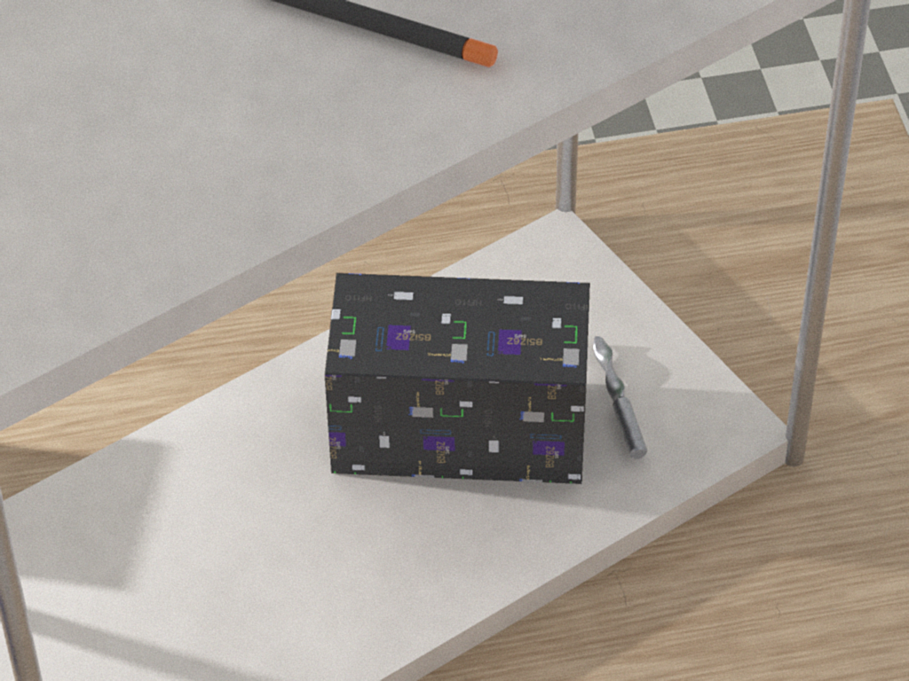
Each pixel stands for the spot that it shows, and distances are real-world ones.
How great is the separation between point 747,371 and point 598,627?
175 mm

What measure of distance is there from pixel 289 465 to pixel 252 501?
2.8 cm

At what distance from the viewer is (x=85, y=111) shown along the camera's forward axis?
1048mm

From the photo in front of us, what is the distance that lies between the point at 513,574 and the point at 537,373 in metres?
0.10

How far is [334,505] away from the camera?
4.308ft

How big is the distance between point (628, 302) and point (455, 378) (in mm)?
160

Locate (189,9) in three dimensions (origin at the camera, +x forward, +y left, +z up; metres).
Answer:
(1.084, 0.104, 0.130)

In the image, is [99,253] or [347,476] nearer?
[99,253]

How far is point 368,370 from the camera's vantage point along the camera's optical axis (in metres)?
1.27

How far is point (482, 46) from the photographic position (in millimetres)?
1057

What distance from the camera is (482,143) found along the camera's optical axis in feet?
3.40

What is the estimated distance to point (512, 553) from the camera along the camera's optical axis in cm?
129.4

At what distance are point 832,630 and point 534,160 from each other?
13.12 inches

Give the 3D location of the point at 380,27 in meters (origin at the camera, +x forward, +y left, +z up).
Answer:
(1.068, 0.029, 0.121)

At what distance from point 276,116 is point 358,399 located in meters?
0.26

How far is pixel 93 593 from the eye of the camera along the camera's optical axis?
4.203 feet

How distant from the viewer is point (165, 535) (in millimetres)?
1303

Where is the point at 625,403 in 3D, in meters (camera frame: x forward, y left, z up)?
(1.340, -0.083, -0.031)

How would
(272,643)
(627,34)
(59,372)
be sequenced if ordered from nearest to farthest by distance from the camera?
(59,372) → (627,34) → (272,643)

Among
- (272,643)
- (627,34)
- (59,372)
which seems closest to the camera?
(59,372)

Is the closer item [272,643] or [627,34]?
[627,34]

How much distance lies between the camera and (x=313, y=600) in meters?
1.28
